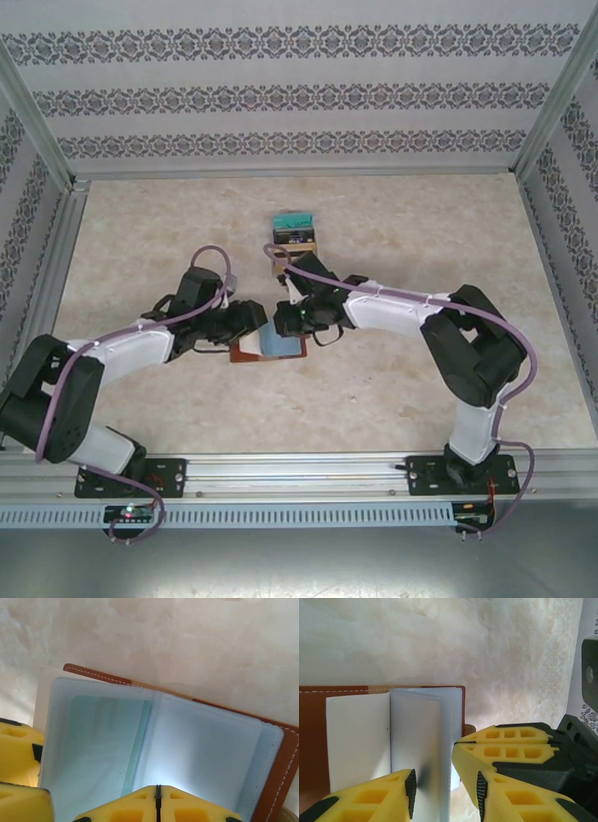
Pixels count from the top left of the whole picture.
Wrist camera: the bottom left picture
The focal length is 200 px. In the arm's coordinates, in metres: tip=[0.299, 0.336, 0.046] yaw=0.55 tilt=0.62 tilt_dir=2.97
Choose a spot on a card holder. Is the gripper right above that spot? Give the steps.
Card holder: pixel (283, 749)
Spot straight below the gripper: (183, 776)
Gap right in the image ≈ 0.051 m
Gap up in the image ≈ 0.020 m
Image right, in the arm's axes = (cos(yaw), sin(yaw)) = (cos(0.55), sin(0.55)) = (0.853, 0.523)
Image up, in the arm's axes = (-sin(yaw), cos(yaw)) = (-0.523, 0.853)
Move = gap right * image right + gap up * image up = 0.051 * (0.853, 0.523) + 0.020 * (-0.523, 0.853) = (0.033, 0.044) m
Target = tip + move = (0.299, 0.336) + (0.033, 0.044) = (0.332, 0.380) m
Length of the move = sqrt(0.033^2 + 0.044^2) = 0.055 m
Lined up (within 0.02 m)? 0.055 >= 0.02, so no
